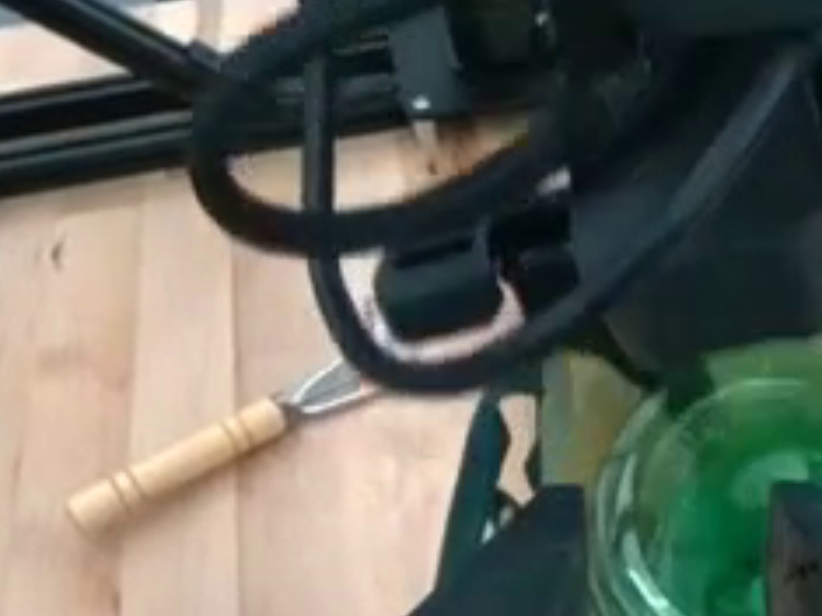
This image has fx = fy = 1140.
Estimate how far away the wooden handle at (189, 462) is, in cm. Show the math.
Real size ≈ 9.2 cm
Opposite edges: (75, 520), (285, 415)
Size in pixels = √((285 - 75)² + (520 - 415)²) = 235 px
Depth = focal length · real size / size in pixels = 1140 · 9.2 / 235 = 44.6 cm
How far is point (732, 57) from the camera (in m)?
0.18
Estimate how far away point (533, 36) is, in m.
0.64
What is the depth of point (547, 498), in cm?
9.9
